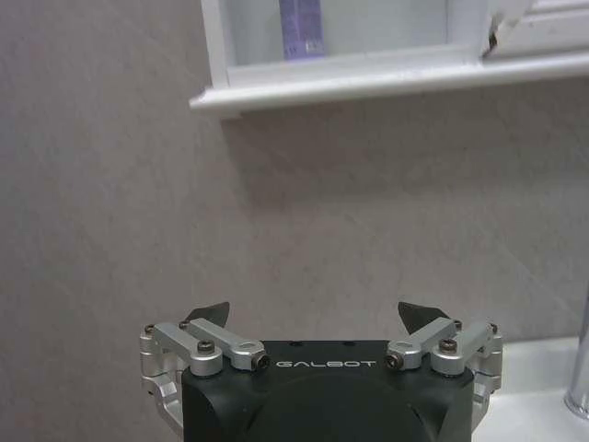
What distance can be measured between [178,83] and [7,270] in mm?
381

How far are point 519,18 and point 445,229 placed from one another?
0.864 ft

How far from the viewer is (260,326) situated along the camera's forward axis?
21.54 inches

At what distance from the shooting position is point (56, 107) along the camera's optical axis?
48.1cm

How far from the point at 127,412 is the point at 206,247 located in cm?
31.9

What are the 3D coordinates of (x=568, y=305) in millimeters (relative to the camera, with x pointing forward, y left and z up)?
(534, -406, -119)

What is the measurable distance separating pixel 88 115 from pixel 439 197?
490 mm

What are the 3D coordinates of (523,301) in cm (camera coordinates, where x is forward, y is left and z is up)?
(53.4, -33.8, -11.3)

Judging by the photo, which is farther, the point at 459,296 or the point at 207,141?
the point at 459,296

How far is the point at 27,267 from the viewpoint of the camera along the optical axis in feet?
1.750

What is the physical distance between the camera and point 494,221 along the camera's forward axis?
1.661 ft

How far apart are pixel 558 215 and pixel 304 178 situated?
361 mm

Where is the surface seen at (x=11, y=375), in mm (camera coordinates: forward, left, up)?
(576, 458, -241)

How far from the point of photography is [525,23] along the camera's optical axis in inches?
13.52

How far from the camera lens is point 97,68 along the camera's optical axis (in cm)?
46.9

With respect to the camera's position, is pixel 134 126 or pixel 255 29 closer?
pixel 255 29

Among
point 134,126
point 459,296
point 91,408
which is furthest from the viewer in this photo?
point 91,408

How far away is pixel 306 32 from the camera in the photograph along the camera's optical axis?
37.7cm

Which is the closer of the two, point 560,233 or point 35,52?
point 35,52

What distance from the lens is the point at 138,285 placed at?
53.6 centimetres

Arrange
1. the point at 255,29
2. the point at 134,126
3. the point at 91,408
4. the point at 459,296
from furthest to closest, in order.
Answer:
1. the point at 91,408
2. the point at 459,296
3. the point at 134,126
4. the point at 255,29

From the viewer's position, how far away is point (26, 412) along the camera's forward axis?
59.1 centimetres

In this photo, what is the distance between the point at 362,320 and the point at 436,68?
0.355 metres
